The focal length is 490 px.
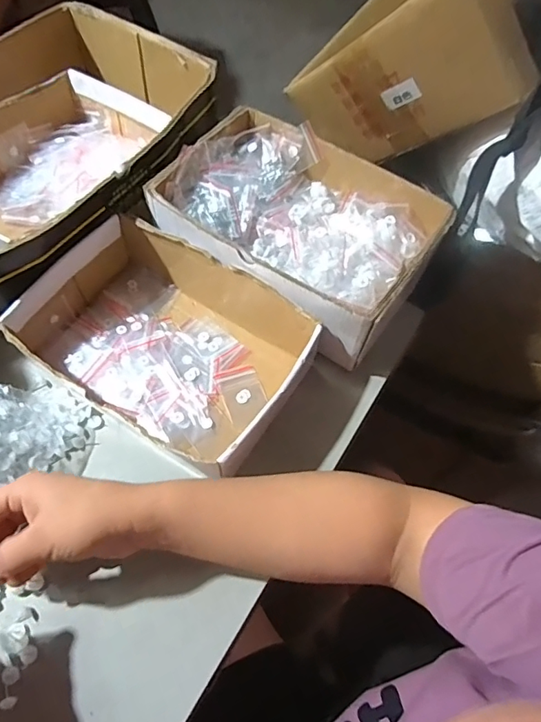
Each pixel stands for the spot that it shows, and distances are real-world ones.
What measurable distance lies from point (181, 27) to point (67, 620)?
99.69 inches

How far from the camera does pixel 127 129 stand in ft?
1.953

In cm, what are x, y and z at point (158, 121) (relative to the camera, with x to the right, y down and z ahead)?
(-12.3, -25.9, 55.2)

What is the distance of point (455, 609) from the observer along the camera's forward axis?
11.92 inches

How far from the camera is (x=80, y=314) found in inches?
19.30

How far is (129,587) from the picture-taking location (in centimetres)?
37.8

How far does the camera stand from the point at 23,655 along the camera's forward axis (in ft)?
1.121

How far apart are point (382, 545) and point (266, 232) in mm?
322

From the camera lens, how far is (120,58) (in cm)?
60.0

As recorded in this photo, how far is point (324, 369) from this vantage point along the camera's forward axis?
0.486 meters

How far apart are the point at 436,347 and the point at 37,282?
0.465 meters

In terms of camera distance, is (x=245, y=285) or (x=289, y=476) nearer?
(x=289, y=476)

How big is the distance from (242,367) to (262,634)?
0.320 m

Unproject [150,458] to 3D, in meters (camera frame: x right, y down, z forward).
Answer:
(-0.107, 0.088, 0.425)

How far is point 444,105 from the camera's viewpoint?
0.498 metres

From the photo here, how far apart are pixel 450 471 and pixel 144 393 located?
24.73 inches

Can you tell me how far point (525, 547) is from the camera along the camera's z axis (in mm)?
286

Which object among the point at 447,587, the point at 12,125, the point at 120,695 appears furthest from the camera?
the point at 12,125

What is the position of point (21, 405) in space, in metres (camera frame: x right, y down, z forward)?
(-0.224, 0.041, 0.430)

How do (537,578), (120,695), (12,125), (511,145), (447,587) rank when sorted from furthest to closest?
1. (12,125)
2. (511,145)
3. (120,695)
4. (447,587)
5. (537,578)

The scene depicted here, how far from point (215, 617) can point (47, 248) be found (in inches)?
13.69

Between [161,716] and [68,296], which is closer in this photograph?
[161,716]

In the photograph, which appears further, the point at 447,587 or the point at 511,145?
the point at 511,145
